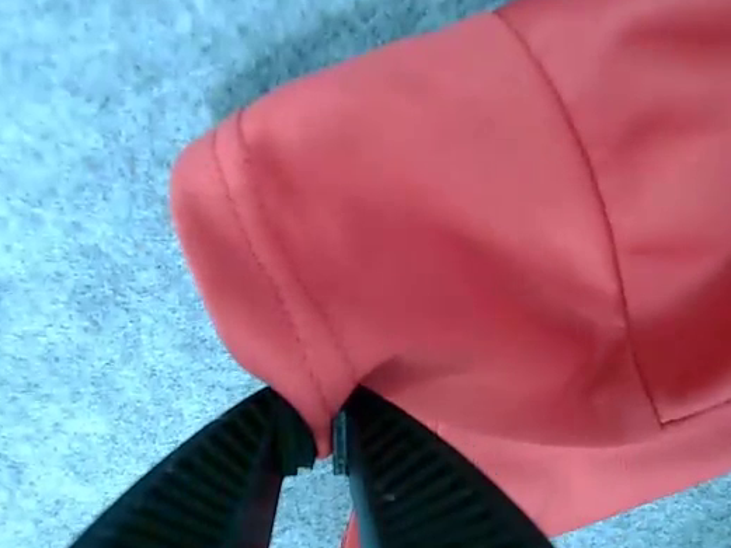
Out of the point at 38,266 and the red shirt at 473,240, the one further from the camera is the point at 38,266.
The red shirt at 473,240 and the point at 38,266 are 10 cm apart.
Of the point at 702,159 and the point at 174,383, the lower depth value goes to the point at 702,159.
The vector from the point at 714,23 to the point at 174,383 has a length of 14 cm.
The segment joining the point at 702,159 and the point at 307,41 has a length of 8 cm.
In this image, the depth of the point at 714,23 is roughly 11 cm.
